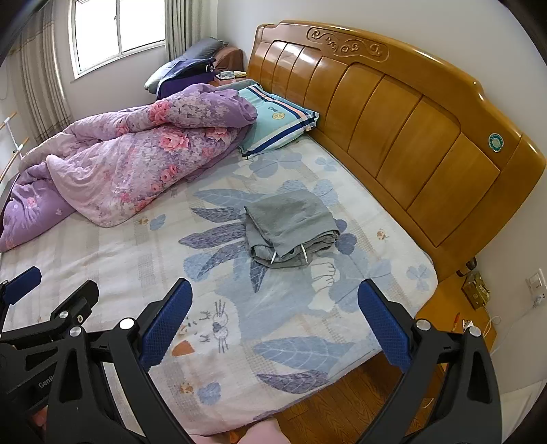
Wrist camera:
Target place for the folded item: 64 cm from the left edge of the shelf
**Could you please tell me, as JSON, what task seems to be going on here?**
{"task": "handling or folding a grey cloth item on a bed"}

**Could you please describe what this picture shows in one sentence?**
A view from above shows a bed with a leaf-patterned sheet, a bunched floral quilt, a patterned pillow and a folded grey cloth item, with black gripper parts at the photo's edges.

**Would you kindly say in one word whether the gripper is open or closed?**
Open

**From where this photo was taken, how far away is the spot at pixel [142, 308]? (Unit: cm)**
about 49 cm

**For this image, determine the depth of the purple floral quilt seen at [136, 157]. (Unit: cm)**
about 66 cm

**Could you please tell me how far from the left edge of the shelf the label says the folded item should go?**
The label says it should go 64 cm from the left edge of the shelf.

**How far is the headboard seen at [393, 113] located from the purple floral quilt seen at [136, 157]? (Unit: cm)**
about 95 cm

